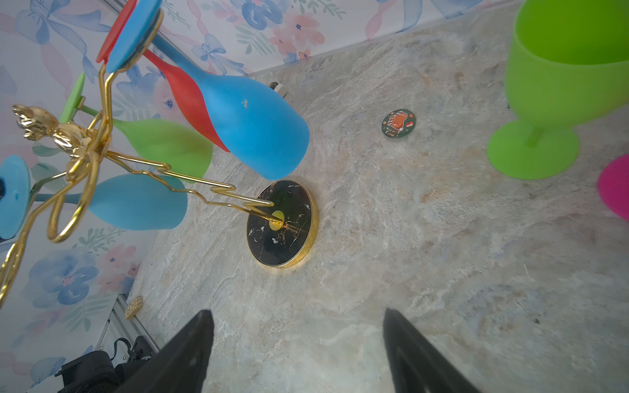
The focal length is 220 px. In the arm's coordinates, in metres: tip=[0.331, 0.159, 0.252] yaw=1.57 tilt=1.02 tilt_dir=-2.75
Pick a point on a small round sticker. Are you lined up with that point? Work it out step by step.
Small round sticker: at (398, 123)
Going straight down, the gripper lands at: (395, 310)
Error right in the picture ≈ 0.054 m
Error up in the picture ≈ 0.250 m
Picture right, in the arm's axes = (cos(yaw), sin(yaw)) = (cos(1.57), sin(1.57)) = (0.001, 1.000)
Picture up, in the arm's axes = (-sin(yaw), cos(yaw)) = (-1.000, 0.001)
Move = error right × picture right + error up × picture up = 0.054 × (0.001, 1.000) + 0.250 × (-1.000, 0.001) = (-0.250, 0.054) m
New position = tip + move = (0.331, 0.159) + (-0.250, 0.054) = (0.081, 0.213) m
Distance to move = √((-0.250)² + 0.054²) = 0.256 m
Lined up (within 0.02 m)? 0.256 ≥ 0.02, so no
